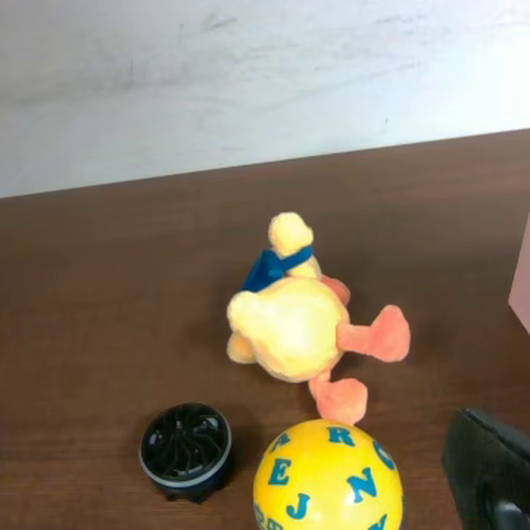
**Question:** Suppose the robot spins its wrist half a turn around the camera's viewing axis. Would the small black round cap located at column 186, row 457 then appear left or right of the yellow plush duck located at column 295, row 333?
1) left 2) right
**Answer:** 2

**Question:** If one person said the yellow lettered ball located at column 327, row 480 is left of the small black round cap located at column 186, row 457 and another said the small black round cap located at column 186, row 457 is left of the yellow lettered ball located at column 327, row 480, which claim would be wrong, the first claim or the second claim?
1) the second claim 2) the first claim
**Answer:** 2

